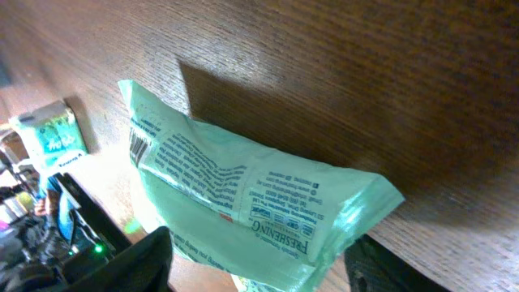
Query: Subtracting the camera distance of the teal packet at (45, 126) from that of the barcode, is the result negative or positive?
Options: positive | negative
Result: negative
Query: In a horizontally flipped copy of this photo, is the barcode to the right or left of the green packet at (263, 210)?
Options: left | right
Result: right
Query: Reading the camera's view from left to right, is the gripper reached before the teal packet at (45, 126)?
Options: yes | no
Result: no
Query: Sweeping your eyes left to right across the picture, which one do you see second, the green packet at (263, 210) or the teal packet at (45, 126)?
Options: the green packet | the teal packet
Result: the green packet
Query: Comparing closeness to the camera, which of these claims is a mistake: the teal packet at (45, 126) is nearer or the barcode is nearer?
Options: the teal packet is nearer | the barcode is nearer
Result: the teal packet is nearer
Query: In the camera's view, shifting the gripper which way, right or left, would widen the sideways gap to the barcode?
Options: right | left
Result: right
